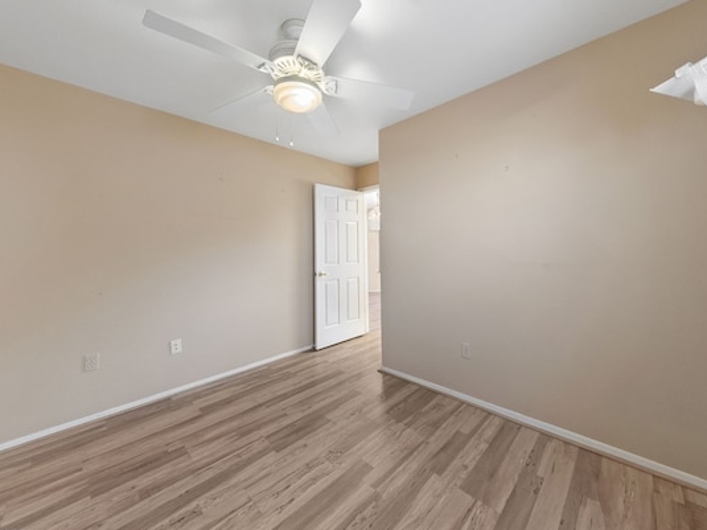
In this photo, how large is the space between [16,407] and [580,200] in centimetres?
390

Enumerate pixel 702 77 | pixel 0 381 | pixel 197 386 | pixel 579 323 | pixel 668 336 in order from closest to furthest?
pixel 702 77, pixel 668 336, pixel 579 323, pixel 0 381, pixel 197 386

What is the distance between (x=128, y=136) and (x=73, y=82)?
0.40 m

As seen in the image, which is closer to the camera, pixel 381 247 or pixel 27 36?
pixel 27 36

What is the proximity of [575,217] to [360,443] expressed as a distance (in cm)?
201

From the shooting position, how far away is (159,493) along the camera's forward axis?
5.01 ft

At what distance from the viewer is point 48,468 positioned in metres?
1.79

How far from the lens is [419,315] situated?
2553 mm

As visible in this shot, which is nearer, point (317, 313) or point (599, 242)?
point (599, 242)

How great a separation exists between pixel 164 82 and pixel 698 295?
3.56 m

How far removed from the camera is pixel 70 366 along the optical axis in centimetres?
220

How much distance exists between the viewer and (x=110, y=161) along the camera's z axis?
7.75 ft

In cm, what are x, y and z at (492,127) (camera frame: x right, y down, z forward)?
(107, -104, 203)

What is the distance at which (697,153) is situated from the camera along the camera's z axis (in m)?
1.26

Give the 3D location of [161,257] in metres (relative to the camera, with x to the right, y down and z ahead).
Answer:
(-1.63, -0.06, 2.58)

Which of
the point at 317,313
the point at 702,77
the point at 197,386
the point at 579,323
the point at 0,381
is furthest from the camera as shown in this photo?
the point at 317,313

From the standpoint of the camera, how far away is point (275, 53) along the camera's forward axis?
1624 mm

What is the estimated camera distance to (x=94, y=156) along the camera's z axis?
230cm

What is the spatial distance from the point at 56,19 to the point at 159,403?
259 cm

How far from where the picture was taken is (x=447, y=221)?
232 cm

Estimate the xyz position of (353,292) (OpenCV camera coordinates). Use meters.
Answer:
(0.04, 0.40, 3.92)

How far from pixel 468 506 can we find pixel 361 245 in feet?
10.2
